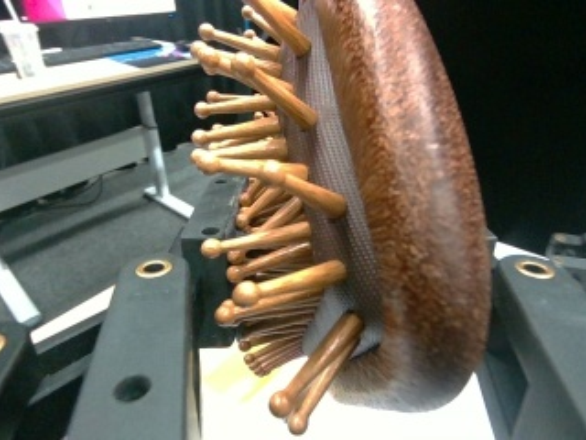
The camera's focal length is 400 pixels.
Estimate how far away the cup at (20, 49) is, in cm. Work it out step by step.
Actual span: about 7.9 cm
Edges: (9, 54), (38, 42)
Span in pixels = sqrt((38 - 9)^2 + (54 - 42)^2) = 31 px
Distance from the camera = focal length * actual span / span in pixels = 400 * 7.9 / 31 = 101.9 cm
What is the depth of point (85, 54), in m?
1.330
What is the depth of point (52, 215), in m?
1.873
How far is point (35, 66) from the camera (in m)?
1.103
